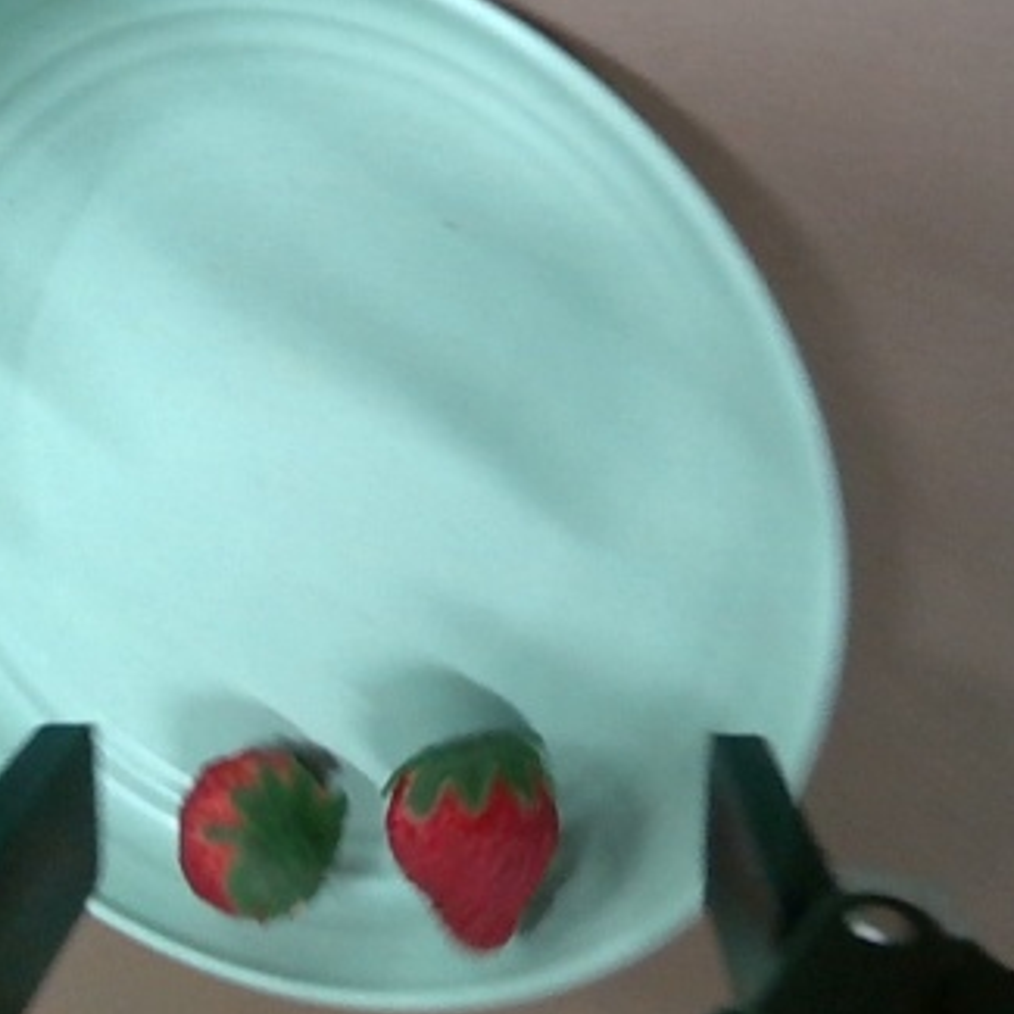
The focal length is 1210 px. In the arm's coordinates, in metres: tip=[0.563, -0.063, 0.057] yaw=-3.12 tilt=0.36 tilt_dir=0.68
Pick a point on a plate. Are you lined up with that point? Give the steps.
Plate: pixel (285, 382)
Spot straight below the gripper: (514, 609)
Gap right in the picture ≈ -0.042 m
Gap up in the picture ≈ 0.039 m
Picture right, in the arm's axes = (cos(yaw), sin(yaw)) = (cos(-3.12), sin(-3.12)) = (-1.000, -0.022)
Picture up, in the arm's axes = (-sin(yaw), cos(yaw)) = (0.022, -1.000)
Move = gap right × picture right + gap up × picture up = -0.042 × (-1.000, -0.022) + 0.039 × (0.022, -1.000) = (0.043, -0.038) m
Goal = tip + move = (0.563, -0.063) + (0.043, -0.038) = (0.606, -0.101) m
Length of the move = √(0.043² + (-0.038)²) = 0.057 m
Lined up (within 0.02 m)? 0.057 ≥ 0.02, so no
